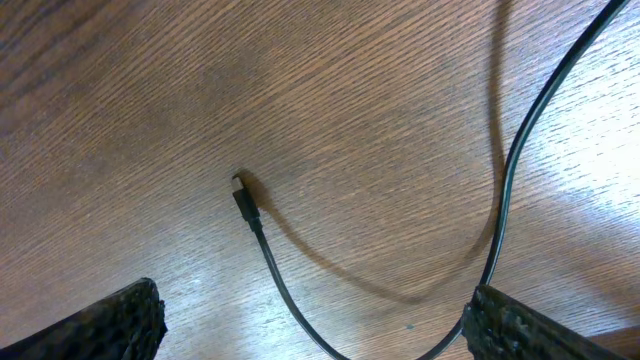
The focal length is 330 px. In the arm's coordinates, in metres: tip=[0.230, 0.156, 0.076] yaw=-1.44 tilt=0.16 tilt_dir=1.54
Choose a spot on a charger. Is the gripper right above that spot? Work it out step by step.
Charger: at (241, 192)
Where the gripper would land: (343, 181)
Error right in the picture ≈ -0.055 m
Error up in the picture ≈ -0.008 m
Picture right, in the arm's axes = (cos(yaw), sin(yaw)) = (cos(-1.44), sin(-1.44)) = (0.130, -0.991)
Picture up, in the arm's axes = (-sin(yaw), cos(yaw)) = (0.991, 0.130)
Move = error right × picture right + error up × picture up = -0.055 × (0.130, -0.991) + (-0.008) × (0.991, 0.130) = (-0.015, 0.053) m
Goal = tip + move = (0.230, 0.156) + (-0.015, 0.053) = (0.215, 0.209) m
Distance to move = √((-0.015)² + 0.053²) = 0.055 m
Lined up (within 0.02 m)? 0.055 ≥ 0.02, so no
